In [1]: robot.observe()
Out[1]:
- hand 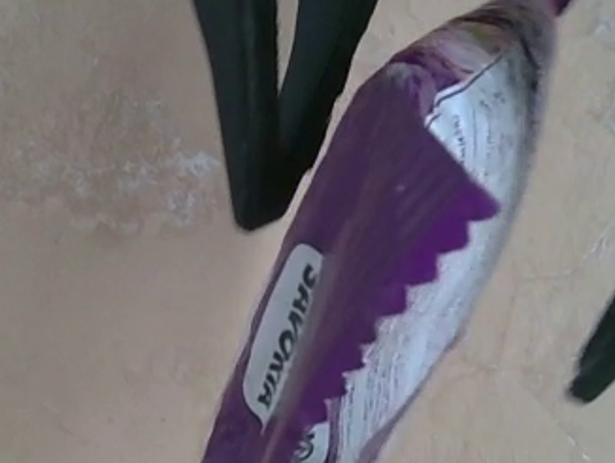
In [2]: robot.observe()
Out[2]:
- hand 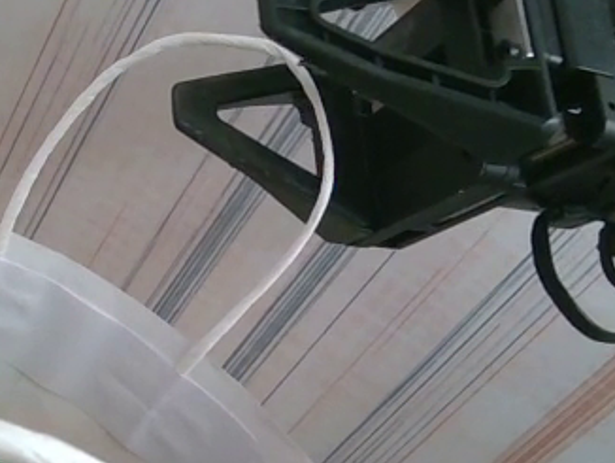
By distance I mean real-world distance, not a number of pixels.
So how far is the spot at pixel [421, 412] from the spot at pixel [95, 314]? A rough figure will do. 378mm
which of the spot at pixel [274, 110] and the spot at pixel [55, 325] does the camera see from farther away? the spot at pixel [274, 110]
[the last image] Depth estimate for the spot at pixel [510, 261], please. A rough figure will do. 504mm
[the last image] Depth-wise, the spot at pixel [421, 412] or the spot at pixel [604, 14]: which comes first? the spot at pixel [604, 14]
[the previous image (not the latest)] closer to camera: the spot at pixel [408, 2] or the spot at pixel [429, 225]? the spot at pixel [429, 225]
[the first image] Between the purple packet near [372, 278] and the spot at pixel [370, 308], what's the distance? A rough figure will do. 3mm
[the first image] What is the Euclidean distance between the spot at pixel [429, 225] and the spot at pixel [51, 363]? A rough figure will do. 377mm
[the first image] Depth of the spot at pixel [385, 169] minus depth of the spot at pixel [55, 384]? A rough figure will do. -330mm
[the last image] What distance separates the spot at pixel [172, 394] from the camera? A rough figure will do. 241mm
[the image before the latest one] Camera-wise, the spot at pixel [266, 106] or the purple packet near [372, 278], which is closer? the purple packet near [372, 278]
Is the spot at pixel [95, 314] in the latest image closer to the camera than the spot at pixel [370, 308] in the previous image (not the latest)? nope
